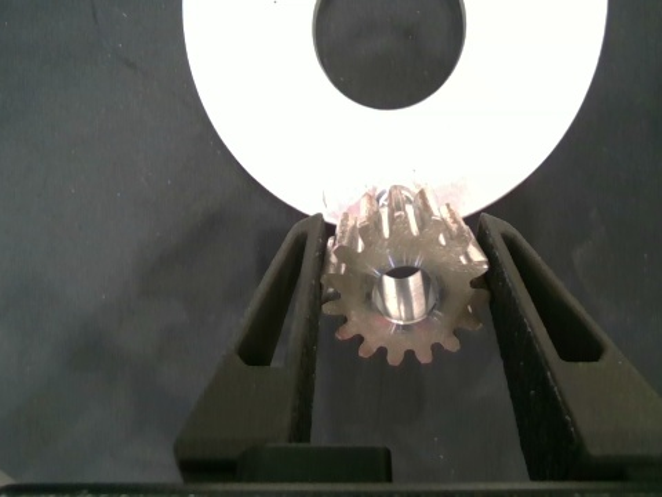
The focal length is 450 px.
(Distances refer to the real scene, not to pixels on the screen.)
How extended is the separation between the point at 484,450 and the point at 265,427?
0.17 m

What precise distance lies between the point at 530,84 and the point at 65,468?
0.902 ft

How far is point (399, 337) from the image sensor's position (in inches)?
4.32

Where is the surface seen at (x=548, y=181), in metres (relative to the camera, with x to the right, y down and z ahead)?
(0.079, -0.024, 0.158)

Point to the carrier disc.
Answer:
(393,102)

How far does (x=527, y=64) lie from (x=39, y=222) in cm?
19.7

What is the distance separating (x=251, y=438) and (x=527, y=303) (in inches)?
2.23

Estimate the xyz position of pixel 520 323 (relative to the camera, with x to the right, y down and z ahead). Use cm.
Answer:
(3.7, 1.5, 8.5)

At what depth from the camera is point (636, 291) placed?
166mm

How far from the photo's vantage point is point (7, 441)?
0.762 feet

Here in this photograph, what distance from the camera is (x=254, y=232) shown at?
0.18 meters

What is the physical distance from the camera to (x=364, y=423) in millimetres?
202

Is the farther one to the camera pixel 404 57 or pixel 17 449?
pixel 17 449

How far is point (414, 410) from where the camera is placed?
0.646 ft

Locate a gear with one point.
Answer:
[403, 289]

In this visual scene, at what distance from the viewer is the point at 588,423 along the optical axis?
64 millimetres

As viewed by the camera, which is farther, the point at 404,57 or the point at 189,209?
the point at 189,209

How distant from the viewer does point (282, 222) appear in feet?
0.58

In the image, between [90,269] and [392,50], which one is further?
[90,269]
